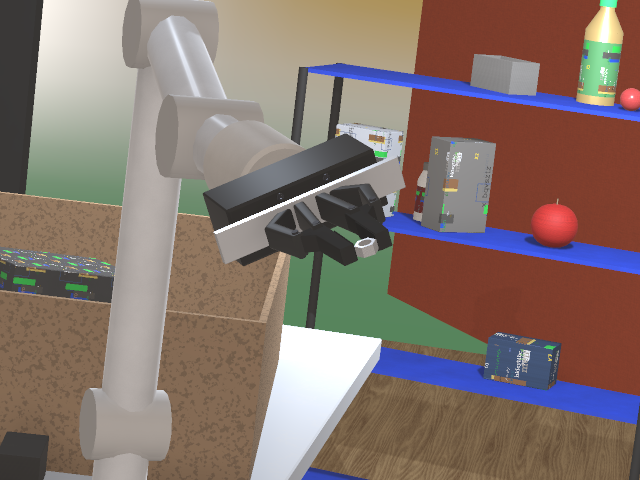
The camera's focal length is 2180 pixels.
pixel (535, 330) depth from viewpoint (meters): 6.6
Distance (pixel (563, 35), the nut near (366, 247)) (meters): 5.3
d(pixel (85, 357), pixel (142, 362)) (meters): 0.3
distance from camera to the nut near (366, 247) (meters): 1.3
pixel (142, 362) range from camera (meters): 1.8
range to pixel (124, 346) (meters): 1.8
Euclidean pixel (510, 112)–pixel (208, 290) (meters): 4.2
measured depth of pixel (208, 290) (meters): 2.7
